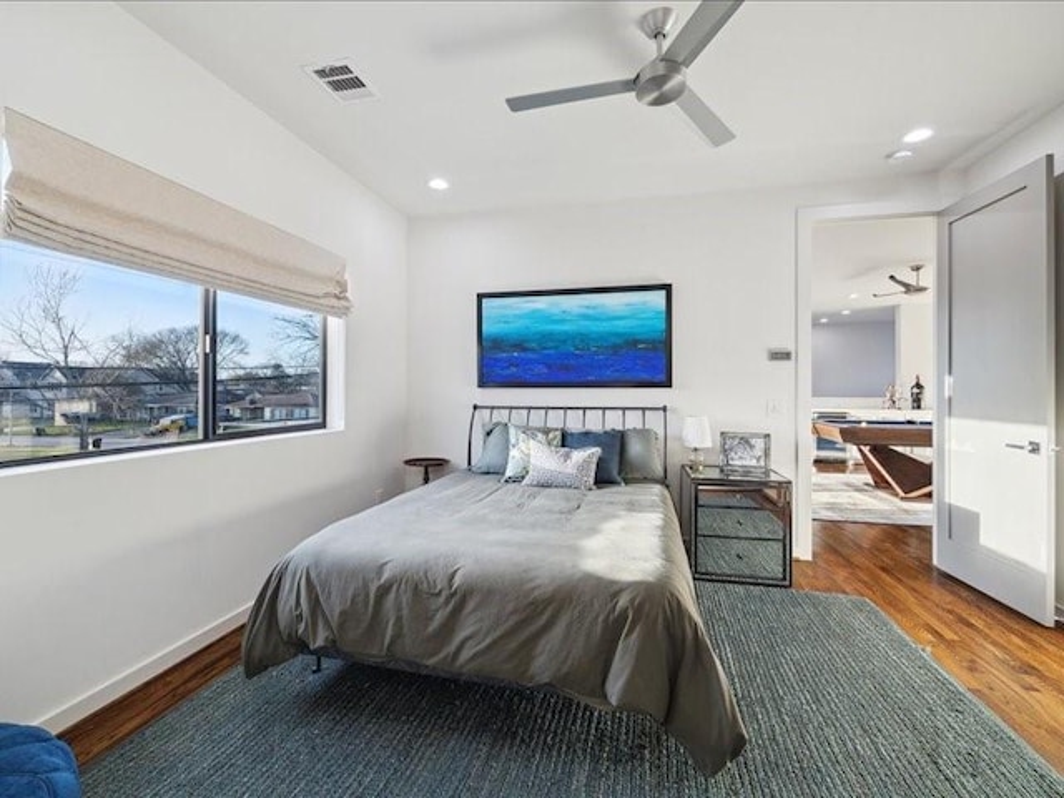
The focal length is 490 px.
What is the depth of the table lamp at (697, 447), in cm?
350.8
